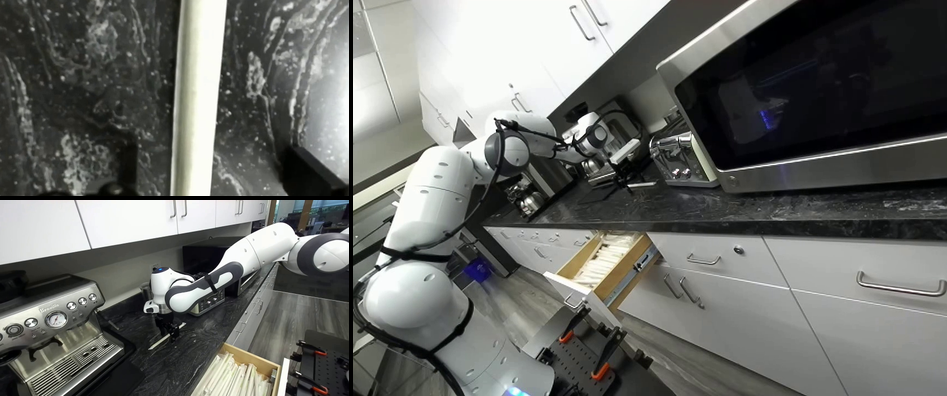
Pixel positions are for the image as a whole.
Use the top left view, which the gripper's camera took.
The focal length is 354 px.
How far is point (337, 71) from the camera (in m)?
0.15
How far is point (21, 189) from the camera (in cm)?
17.5
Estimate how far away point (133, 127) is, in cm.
16.1
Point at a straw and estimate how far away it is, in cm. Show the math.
Pixel: (199, 86)
Edges: (174, 92), (218, 96)
Size in the image = √((218 − 174)² + (96 − 92)²) = 44 px
True size ≈ 1.8 cm
Distance = focal length × true size / size in the image = 354 × 1.8 / 44 = 14.5 cm
